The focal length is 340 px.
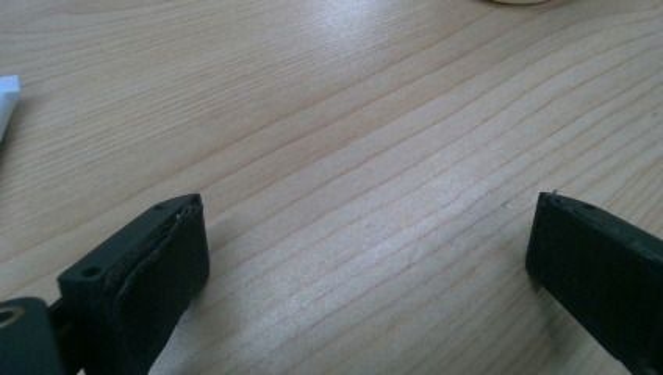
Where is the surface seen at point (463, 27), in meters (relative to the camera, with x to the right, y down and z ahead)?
(0.055, -0.067, 0.141)

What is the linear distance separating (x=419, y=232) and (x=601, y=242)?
4.4cm

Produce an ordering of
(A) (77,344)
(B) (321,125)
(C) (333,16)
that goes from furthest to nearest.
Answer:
1. (C) (333,16)
2. (B) (321,125)
3. (A) (77,344)

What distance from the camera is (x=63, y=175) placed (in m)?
0.110

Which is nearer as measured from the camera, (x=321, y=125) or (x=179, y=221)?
(x=179, y=221)

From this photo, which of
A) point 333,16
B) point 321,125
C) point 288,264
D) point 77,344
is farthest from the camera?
point 333,16

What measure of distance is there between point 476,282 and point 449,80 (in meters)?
0.075

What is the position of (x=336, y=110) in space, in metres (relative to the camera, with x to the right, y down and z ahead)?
(0.002, -0.028, 0.121)

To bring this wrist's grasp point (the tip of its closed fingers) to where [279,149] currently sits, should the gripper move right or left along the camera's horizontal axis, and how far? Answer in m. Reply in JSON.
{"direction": "left", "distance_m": 0.027}

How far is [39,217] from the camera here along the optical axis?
4.05 inches

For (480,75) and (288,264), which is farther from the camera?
(480,75)

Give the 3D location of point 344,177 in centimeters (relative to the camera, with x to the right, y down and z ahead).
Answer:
(0.4, -0.3, 10.9)

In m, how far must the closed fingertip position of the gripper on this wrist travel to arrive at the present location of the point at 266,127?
0.043

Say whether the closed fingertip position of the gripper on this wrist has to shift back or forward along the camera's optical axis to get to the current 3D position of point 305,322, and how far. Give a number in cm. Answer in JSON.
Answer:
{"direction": "back", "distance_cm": 2.5}

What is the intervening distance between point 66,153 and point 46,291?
0.046 m

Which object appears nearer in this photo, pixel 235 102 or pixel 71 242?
pixel 71 242

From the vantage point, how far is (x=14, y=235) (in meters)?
0.100

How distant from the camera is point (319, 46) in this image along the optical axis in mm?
136

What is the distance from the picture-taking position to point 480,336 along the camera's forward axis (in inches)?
3.44

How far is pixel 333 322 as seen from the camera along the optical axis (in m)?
0.089

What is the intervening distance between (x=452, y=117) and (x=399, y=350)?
0.078 m

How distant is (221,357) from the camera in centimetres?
8.5

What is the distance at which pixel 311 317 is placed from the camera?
89mm

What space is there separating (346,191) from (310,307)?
0.036m

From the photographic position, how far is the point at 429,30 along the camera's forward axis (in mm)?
140

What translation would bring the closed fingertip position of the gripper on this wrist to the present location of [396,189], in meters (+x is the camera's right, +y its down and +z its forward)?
(0.011, -0.007, -0.007)

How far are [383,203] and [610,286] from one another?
2.23 inches
